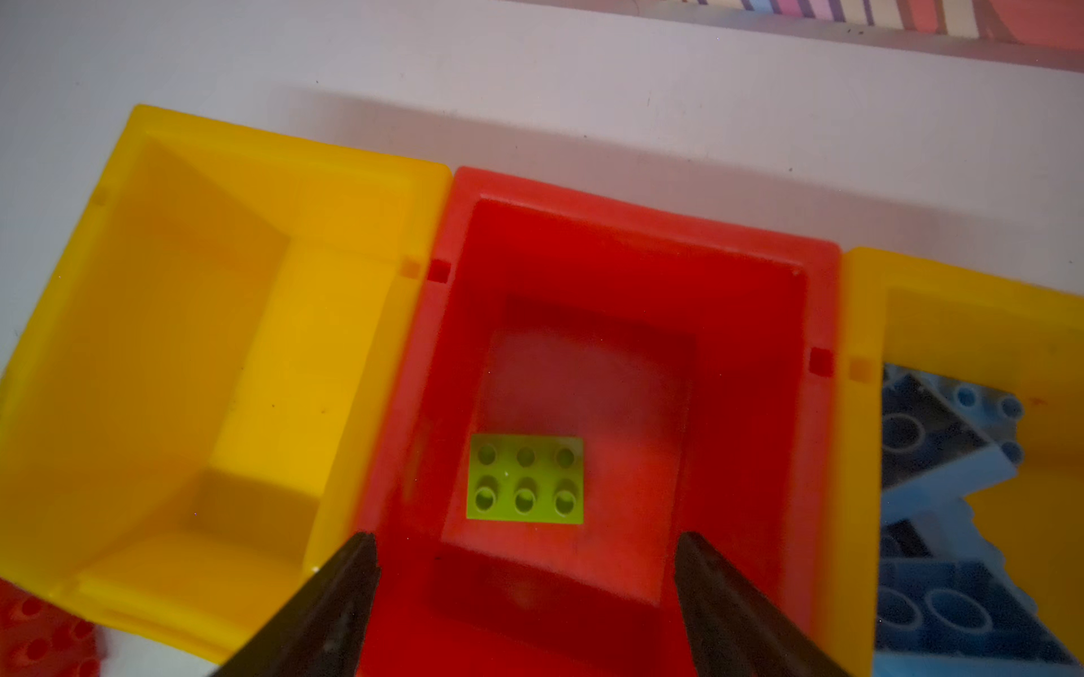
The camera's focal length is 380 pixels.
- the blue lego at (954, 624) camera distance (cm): 11.7
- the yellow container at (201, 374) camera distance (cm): 17.7
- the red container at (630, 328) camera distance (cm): 18.5
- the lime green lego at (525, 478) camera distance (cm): 15.6
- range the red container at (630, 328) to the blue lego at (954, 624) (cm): 13.6
